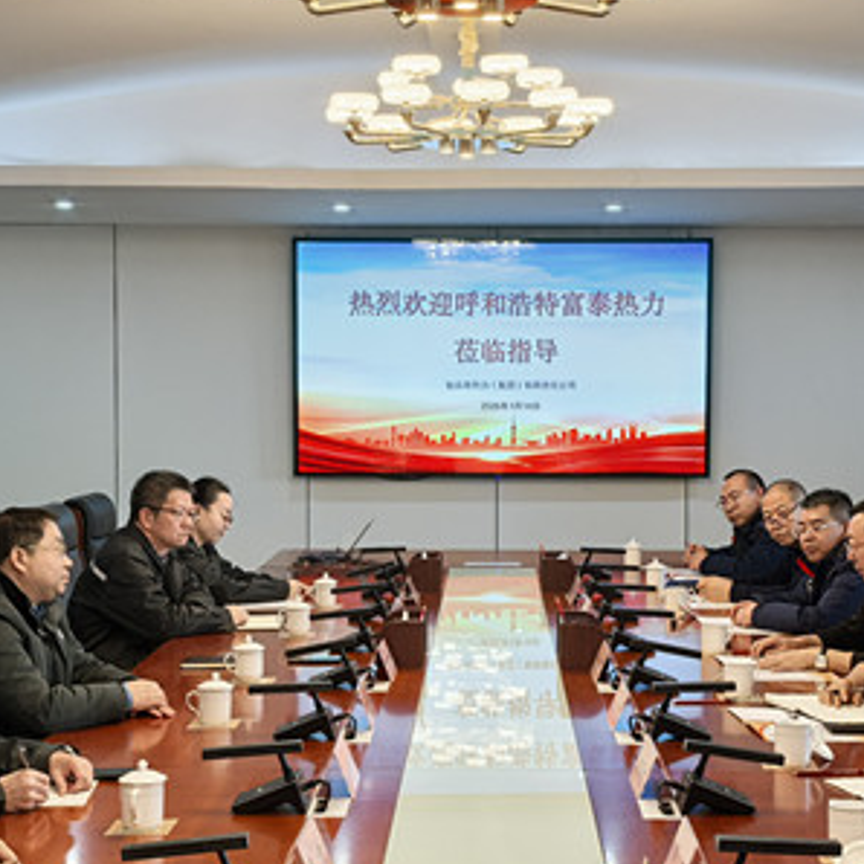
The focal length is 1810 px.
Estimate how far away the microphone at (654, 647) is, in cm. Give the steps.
Edges: (610, 637), (701, 657)
Physical span across the view ≈ 26.4 cm
Span in pixels = √((701 − 610)² + (657 − 637)²) = 93 px
Distance from the camera = focal length × physical span ÷ span in pixels = 1810 × 26.4 ÷ 93 = 513.8 cm
